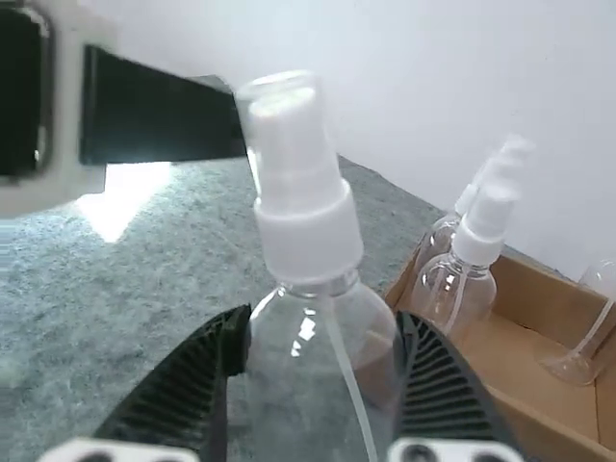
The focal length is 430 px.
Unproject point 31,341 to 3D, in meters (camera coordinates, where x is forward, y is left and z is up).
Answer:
(0.257, 0.169, -0.065)

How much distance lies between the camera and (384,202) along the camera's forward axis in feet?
1.712

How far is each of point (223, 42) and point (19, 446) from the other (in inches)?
25.63

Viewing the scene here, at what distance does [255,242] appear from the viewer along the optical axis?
0.391 meters

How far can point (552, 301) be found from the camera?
1.136 feet

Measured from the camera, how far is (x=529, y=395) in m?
0.312

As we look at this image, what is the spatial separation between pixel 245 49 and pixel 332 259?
2.157 feet

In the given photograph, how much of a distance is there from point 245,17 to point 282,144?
652 mm

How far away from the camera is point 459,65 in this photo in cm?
47.7

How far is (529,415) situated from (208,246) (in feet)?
0.854

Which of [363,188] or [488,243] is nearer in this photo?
[488,243]

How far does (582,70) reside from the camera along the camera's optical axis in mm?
405

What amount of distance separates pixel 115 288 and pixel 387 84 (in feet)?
1.300

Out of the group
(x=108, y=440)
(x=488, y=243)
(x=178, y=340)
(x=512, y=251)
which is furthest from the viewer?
(x=512, y=251)

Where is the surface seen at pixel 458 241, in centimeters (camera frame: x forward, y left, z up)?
(22.2, -7.2, -0.5)

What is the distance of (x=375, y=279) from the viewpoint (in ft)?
1.266

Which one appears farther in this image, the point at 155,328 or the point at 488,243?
the point at 155,328

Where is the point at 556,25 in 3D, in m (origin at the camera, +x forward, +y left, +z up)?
(0.406, -0.224, 0.193)

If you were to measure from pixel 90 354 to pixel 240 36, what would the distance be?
56.9 centimetres

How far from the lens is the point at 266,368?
0.388 ft

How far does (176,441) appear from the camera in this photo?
0.081 m

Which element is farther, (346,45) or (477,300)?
(346,45)

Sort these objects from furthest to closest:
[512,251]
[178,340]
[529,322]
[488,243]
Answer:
[512,251] > [529,322] > [178,340] > [488,243]
